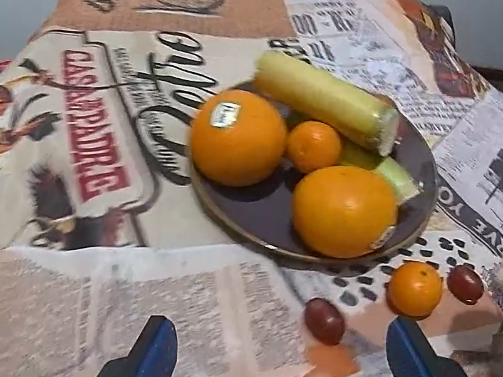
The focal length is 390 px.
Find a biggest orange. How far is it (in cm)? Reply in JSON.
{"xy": [238, 134], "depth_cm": 23.0}
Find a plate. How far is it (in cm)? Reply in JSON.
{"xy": [256, 213], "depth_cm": 25.2}
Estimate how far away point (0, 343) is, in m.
0.17
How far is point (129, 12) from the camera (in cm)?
42.6
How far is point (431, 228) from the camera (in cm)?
27.5
